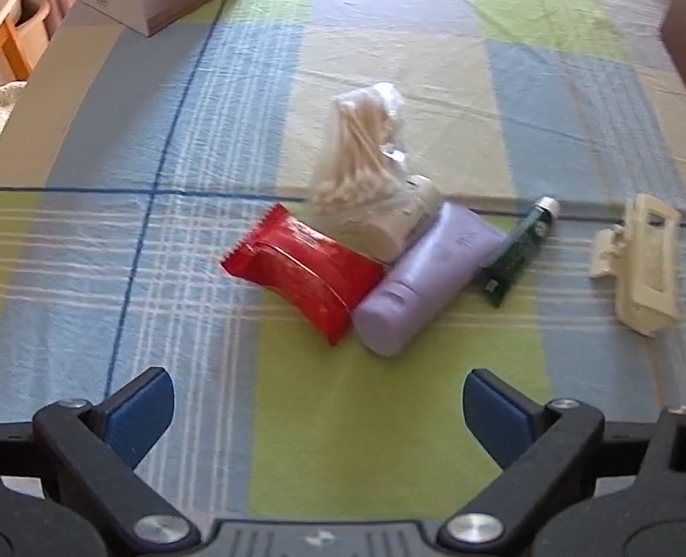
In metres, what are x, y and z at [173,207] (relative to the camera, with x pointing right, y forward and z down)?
(-0.097, 0.295, -0.040)

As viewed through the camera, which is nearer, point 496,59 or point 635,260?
point 635,260

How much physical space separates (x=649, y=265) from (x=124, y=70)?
374 mm

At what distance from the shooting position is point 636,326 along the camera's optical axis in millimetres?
270

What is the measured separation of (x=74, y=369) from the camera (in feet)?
0.794

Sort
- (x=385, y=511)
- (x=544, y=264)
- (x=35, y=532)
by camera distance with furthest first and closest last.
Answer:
(x=544, y=264) > (x=385, y=511) > (x=35, y=532)

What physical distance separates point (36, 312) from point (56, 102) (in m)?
0.169

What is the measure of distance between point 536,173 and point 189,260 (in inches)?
8.69

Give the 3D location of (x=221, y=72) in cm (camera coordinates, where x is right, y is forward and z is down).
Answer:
(-8.6, 35.3, -14.5)

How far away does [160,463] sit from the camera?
8.84 inches

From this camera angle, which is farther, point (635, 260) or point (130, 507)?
point (635, 260)

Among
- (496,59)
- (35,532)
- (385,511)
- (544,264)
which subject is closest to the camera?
(35,532)

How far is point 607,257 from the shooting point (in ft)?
0.954

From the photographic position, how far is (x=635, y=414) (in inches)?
9.83

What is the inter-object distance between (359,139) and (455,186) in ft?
0.224

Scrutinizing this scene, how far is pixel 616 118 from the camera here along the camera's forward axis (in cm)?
36.4

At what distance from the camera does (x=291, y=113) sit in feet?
1.106

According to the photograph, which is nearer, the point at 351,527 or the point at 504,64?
the point at 351,527

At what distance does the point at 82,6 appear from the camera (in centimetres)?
38.8

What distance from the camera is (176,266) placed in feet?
0.907

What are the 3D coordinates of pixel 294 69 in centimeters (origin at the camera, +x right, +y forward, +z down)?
(-3.4, 35.9, -14.8)

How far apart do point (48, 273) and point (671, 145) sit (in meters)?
0.444

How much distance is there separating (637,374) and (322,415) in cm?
17.4
